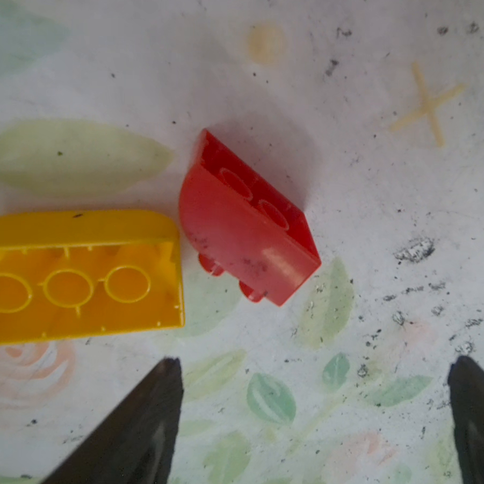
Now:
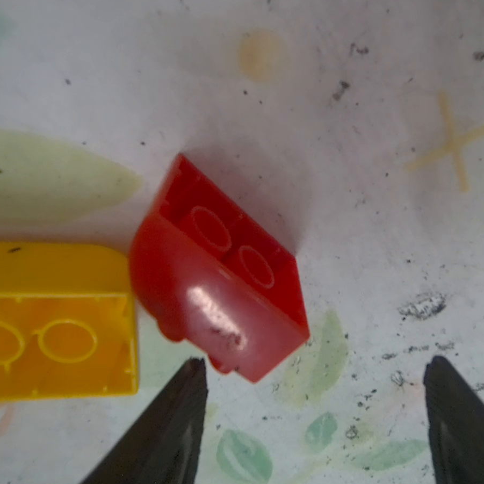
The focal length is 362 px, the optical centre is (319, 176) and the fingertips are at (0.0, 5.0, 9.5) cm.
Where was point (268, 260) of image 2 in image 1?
[282, 212]
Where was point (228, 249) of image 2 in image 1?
[251, 199]
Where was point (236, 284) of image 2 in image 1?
[263, 222]
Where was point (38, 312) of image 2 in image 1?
[103, 261]
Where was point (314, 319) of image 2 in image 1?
[323, 267]
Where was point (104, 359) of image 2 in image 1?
[156, 299]
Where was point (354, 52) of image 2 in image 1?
[340, 35]
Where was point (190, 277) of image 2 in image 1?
[226, 218]
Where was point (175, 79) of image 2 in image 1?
[197, 67]
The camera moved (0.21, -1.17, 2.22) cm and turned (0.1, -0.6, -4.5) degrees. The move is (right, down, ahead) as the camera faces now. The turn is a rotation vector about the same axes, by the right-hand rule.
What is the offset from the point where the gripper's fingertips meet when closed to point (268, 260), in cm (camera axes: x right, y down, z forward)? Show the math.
In image 1: (282, 212)
Lens distortion: small
With the camera's turn undone = (282, 212) rotated by (-0.1, 0.6, 4.5) degrees = (283, 210)
Disparity in y = 210 - 260 = -50 px
Pixels from centre = 210 - 176 = 34 px
Depth = (focal length · move down - pixels from centre · move ahead) / disparity = (362 · (-1.17) - 34 · 2.22) / (-50) = (-423.54 - 75.48) / (-50) = -499.02 / (-50) = 10.0 cm
Right of the camera = (x - centre x) · depth / focal length = (268 - 319) · 10.0 / 362 = -1.4 cm
Down from the camera = (y - centre y) · depth / focal length = (260 - 176) · 10.0 / 362 = 2.3 cm
Offset = (right, down, depth) - fingertips = (-1.4, 2.3, 10.0) - (0.0, 5.0, 9.5) = (-1.4, -2.7, 0.5) cm
Between the fingers? no
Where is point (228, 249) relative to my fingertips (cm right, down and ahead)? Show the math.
In image 1: (251, 199)
Lens distortion: small
With the camera's turn undone = (251, 199) rotated by (-0.1, 0.6, 4.5) degrees = (253, 194)
Disparity in y = 194 - 249 = -55 px
Pixels from centre = 194 - 176 = 18 px
Depth = (focal length · move down - pixels from centre · move ahead) / disparity = (362 · (-1.17) - 18 · 2.22) / (-55) = (-423.54 - 39.96) / (-55) = -463.5 / (-55) = 8.4 cm
Right of the camera = (x - centre x) · depth / focal length = (228 - 319) · 8.4 / 362 = -2.1 cm
Down from the camera = (y - centre y) · depth / focal length = (249 - 176) · 8.4 / 362 = 1.7 cm
Offset = (right, down, depth) - fingertips = (-2.1, 1.7, 8.4) - (0.0, 5.0, 9.5) = (-2.1, -3.3, -1.1) cm
Between the fingers? no
